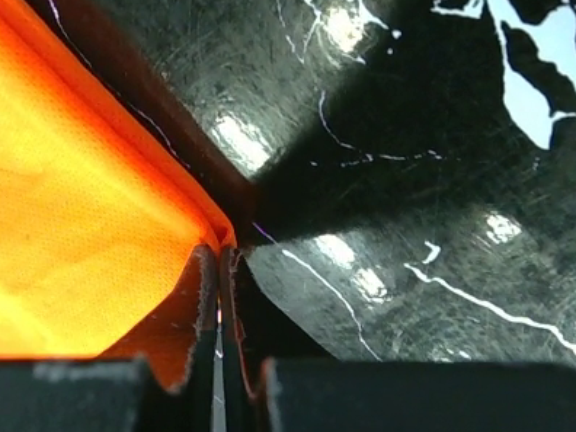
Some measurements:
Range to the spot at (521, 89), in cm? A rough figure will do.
11 centimetres or so.

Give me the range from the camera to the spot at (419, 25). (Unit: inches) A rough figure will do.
About 4 inches.

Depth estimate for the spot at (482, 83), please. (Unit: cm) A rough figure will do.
11 centimetres or so.

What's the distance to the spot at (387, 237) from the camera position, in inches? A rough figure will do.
Roughly 5 inches from the viewpoint.

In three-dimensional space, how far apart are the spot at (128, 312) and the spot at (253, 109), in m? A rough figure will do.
About 0.08 metres apart.

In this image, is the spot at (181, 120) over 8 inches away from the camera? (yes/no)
no

